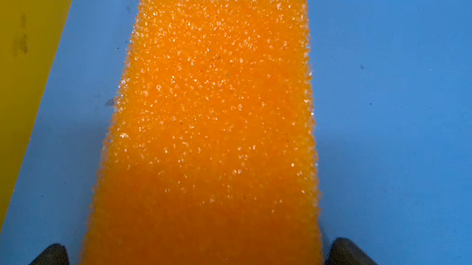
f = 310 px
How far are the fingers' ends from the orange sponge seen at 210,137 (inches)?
1.5 in
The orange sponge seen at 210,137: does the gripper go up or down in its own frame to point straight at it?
up
